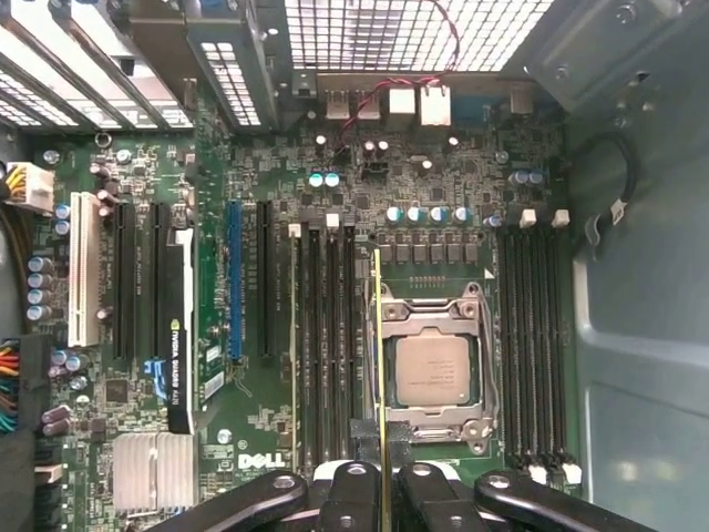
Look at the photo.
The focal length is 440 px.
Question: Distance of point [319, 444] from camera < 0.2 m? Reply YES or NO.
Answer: NO.

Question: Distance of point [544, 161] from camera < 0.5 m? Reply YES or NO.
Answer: YES.

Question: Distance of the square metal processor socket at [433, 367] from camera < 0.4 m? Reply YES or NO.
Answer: YES.

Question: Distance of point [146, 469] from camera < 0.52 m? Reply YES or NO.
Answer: YES.

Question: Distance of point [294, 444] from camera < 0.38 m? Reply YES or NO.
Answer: YES.

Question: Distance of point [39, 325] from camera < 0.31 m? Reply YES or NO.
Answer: YES.

